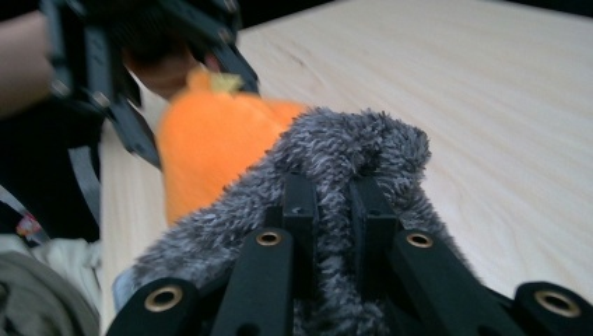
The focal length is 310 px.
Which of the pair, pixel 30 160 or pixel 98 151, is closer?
pixel 98 151

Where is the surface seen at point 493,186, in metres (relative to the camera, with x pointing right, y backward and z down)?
(0.142, -0.218, 0.014)

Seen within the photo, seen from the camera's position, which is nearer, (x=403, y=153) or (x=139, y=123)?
(x=403, y=153)

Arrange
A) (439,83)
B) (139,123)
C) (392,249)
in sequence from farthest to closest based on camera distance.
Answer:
(439,83) > (139,123) > (392,249)

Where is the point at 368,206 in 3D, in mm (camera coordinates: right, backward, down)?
(17, -73, 9)

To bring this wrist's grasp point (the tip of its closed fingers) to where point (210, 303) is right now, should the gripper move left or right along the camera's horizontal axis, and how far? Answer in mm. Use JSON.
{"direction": "left", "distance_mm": 26}

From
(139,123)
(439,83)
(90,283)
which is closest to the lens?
(139,123)

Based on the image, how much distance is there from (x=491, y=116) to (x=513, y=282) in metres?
0.164

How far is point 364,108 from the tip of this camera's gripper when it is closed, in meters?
0.221

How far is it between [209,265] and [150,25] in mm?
164

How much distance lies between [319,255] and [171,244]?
0.038m

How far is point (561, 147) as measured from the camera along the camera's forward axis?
0.773ft

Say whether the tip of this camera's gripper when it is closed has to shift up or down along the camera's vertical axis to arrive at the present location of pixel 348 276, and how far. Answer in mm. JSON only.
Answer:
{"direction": "down", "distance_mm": 21}

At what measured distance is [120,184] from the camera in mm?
280

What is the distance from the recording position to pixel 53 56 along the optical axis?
0.155 m

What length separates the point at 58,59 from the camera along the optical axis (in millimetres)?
155

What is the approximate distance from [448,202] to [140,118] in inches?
7.96

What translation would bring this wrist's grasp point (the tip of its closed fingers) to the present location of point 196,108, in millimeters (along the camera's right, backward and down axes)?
(-51, -17, -32)

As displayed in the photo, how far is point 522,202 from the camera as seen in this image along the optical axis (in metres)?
0.205

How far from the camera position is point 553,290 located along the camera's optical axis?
0.055 metres

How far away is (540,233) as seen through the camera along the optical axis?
7.39 inches

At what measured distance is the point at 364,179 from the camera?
8.6cm

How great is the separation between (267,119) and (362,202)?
0.169ft

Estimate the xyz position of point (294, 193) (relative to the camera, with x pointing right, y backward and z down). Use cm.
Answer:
(0.0, -7.8, 0.7)

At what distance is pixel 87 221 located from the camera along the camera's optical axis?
45.0cm

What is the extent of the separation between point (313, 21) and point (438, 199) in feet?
1.390

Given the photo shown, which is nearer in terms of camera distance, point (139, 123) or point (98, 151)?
point (139, 123)
